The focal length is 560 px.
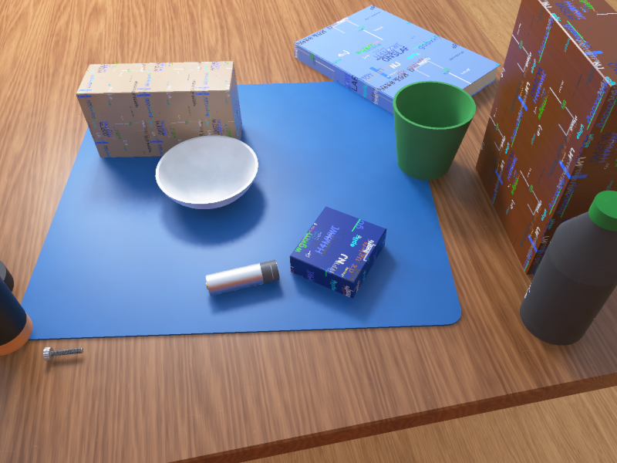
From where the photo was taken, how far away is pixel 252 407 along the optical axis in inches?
18.65

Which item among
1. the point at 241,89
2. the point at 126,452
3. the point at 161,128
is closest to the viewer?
the point at 126,452

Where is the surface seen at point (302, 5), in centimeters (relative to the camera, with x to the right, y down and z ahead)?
(-1.0, -38.6, 95.1)

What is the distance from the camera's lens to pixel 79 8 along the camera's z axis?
0.96 metres

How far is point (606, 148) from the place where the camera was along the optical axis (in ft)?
1.45

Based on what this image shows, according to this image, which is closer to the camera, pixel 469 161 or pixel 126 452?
pixel 126 452

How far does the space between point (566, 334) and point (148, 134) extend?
49.9 centimetres

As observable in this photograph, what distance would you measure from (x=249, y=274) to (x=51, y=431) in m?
0.21

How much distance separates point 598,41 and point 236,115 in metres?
0.39

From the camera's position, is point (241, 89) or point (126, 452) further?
point (241, 89)

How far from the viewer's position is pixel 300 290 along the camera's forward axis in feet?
1.81

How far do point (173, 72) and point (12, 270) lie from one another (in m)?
0.28

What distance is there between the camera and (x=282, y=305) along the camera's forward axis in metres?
0.54

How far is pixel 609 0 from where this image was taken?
239.2 centimetres

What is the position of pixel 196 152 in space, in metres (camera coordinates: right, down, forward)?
(-0.134, -0.095, 0.667)

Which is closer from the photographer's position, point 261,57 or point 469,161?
point 469,161

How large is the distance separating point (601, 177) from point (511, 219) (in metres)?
0.12

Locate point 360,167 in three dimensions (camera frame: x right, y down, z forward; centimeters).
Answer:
(6.3, -7.7, 67.1)

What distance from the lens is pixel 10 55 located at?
2.819 ft

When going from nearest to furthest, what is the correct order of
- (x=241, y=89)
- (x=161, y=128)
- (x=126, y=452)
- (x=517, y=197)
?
(x=126, y=452), (x=517, y=197), (x=161, y=128), (x=241, y=89)

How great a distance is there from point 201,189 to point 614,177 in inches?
16.53

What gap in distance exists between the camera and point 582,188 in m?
0.47

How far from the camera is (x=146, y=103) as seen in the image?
0.63 m
